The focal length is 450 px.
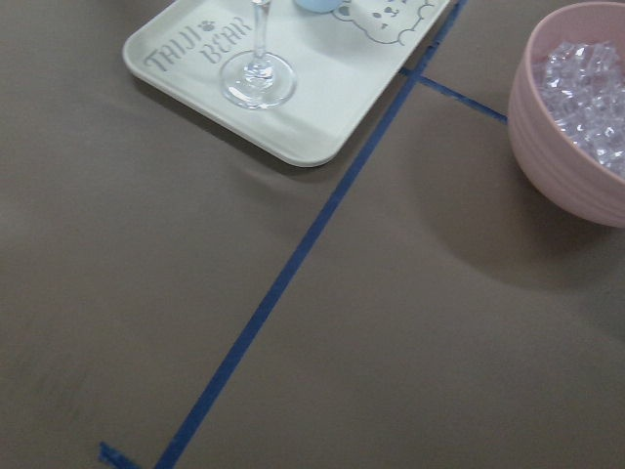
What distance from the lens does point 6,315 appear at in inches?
12.02

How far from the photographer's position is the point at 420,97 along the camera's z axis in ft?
1.434

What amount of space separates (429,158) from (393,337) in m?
0.168

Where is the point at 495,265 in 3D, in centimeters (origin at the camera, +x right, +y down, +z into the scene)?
(14.6, 2.3, 36.3)

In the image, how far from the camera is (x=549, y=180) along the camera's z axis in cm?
33.7

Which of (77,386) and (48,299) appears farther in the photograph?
(48,299)

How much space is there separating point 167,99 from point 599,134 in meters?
0.356

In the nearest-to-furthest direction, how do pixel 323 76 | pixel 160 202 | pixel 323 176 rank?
pixel 160 202 → pixel 323 176 → pixel 323 76

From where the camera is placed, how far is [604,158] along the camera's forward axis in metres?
0.338

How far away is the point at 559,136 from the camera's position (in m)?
0.304

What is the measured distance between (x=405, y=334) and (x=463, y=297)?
57mm

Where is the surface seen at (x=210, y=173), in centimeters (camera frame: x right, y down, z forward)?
(-8.4, -5.2, 37.3)

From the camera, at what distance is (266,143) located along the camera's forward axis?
0.379m

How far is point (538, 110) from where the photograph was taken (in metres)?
0.315

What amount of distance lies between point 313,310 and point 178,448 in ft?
0.410

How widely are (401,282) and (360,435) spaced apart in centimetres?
11.4

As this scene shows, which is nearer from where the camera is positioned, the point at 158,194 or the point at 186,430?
the point at 186,430

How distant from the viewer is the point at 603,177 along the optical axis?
0.297 meters

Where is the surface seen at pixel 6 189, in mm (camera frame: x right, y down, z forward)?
(-235, -37, 347)

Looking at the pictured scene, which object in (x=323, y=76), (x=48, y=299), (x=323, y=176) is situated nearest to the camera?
(x=48, y=299)

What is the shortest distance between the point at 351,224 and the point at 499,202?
13.4 centimetres

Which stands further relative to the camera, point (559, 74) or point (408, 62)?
point (408, 62)

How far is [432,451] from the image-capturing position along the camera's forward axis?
29.7cm
